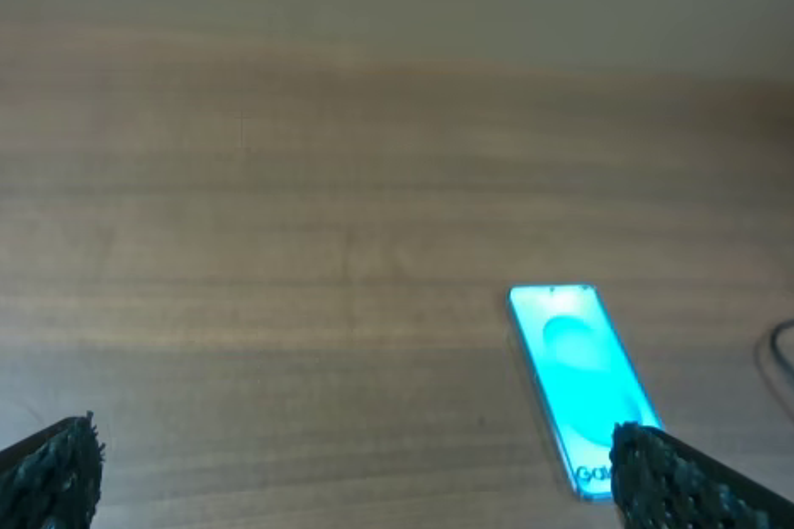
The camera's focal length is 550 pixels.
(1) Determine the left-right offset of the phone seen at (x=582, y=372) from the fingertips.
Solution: Right by 140 mm.
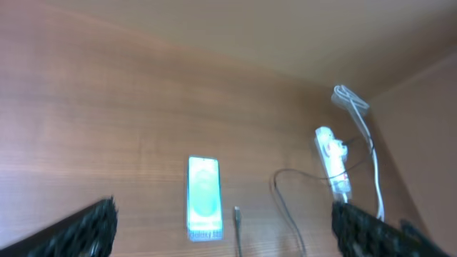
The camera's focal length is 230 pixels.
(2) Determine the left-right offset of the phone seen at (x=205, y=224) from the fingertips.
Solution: Left by 45 mm.
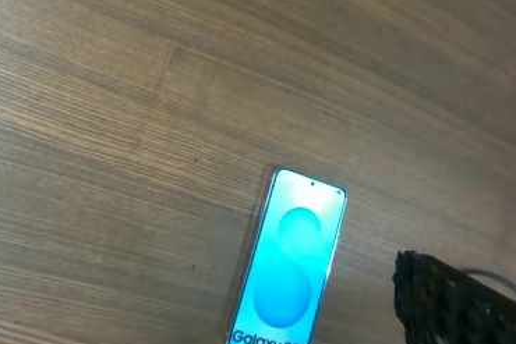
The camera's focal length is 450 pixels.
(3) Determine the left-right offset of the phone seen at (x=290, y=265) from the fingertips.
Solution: Right by 78 mm.
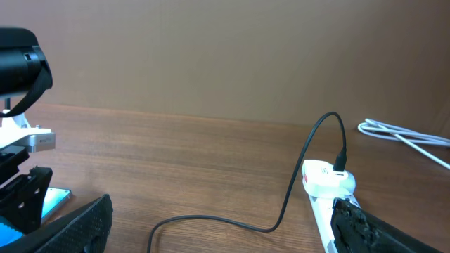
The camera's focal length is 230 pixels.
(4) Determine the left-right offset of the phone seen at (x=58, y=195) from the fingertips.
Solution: Left by 244 mm.
